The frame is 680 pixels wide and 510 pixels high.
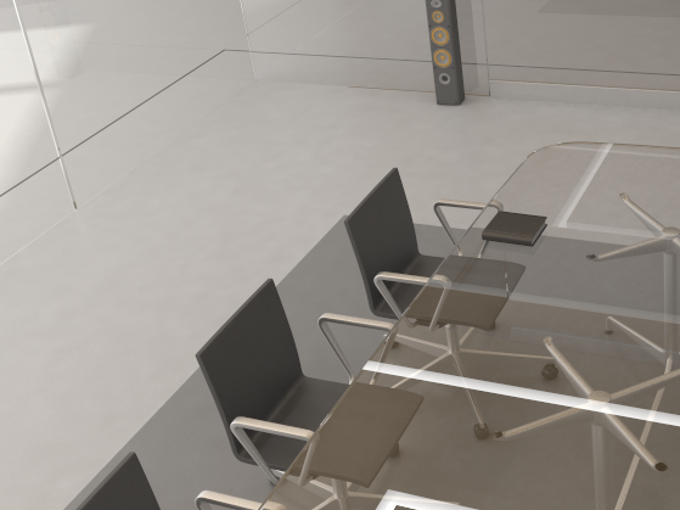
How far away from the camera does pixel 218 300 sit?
5.00m

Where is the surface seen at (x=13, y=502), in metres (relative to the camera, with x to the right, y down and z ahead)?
(-1.15, 0.87, 4.03)

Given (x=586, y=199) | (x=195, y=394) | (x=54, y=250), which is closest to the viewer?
(x=586, y=199)

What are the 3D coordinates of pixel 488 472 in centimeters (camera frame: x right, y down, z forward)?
(37, 54, 270)

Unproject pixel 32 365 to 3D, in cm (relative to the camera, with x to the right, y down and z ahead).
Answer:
(-130, 46, 477)

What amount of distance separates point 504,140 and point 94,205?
2.29m

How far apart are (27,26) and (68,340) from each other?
5.53 ft

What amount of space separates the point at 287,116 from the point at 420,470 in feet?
14.0

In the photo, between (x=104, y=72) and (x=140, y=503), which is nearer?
(x=140, y=503)

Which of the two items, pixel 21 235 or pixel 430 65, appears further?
pixel 430 65

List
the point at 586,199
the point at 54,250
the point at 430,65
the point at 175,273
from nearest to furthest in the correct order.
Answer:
the point at 586,199 → the point at 175,273 → the point at 54,250 → the point at 430,65

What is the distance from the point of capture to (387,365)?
3147 millimetres

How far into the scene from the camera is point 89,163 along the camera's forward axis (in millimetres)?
6057

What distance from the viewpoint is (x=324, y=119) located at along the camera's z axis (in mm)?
6620

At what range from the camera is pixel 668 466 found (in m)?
2.61

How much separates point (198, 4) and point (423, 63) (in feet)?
4.74

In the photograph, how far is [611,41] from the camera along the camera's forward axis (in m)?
6.00

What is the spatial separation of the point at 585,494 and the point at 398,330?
89cm

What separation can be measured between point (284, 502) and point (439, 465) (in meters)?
0.40

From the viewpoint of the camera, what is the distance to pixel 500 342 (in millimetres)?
3156

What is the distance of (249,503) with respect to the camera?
287cm

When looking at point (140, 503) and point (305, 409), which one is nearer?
point (140, 503)

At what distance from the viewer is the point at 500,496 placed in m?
2.63
